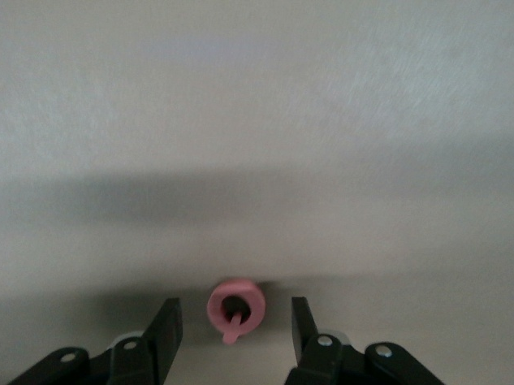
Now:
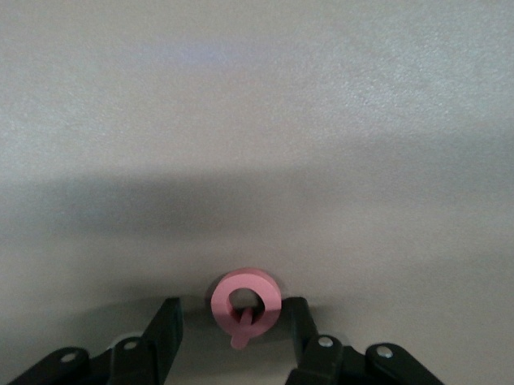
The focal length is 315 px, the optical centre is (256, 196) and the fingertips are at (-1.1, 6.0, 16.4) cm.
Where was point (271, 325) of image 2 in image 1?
[258, 324]
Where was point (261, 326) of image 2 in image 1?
[249, 325]
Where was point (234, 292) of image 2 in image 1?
[227, 294]
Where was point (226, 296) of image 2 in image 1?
[221, 297]
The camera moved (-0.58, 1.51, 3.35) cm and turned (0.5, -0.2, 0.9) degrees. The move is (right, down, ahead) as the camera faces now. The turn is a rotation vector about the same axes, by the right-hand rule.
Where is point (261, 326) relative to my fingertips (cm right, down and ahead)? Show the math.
Match in image 1: (249, 325)
Lens distortion: small
With the camera's turn undone = (249, 325) rotated by (-0.5, 0.2, -0.9) degrees = (252, 328)
Shift in x = 252 − 261 = -9 px, too small to triangulate
Depth ≈ 14.6 cm
Right of the camera = (x − centre x) × depth ÷ focal length = (261 − 256) × 14.6 ÷ 315 = 0.2 cm
Down from the camera = (y − centre y) × depth ÷ focal length = (326 − 196) × 14.6 ÷ 315 = 6.0 cm
Offset = (right, down, depth) − fingertips = (0.2, 6.0, 14.6) − (-1.1, 6.0, 16.4) = (1.3, 0.0, -1.8) cm
If I closed now, would that point be between the fingertips? yes
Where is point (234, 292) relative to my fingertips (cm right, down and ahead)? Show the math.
Match in image 1: (227, 294)
Lens distortion: small
With the camera's turn undone = (227, 294) rotated by (-0.5, 0.2, -0.9) degrees = (230, 297)
Shift in y = 297 − 292 = 5 px, too small to triangulate
Depth ≈ 15.2 cm
Right of the camera = (x − centre x) × depth ÷ focal length = (234 − 256) × 15.2 ÷ 315 = -1.1 cm
Down from the camera = (y − centre y) × depth ÷ focal length = (292 − 196) × 15.2 ÷ 315 = 4.6 cm
Offset = (right, down, depth) − fingertips = (-1.1, 4.6, 15.2) − (-1.1, 6.0, 16.4) = (0.0, -1.4, -1.2) cm
If I closed now, would that point be between the fingertips? maybe
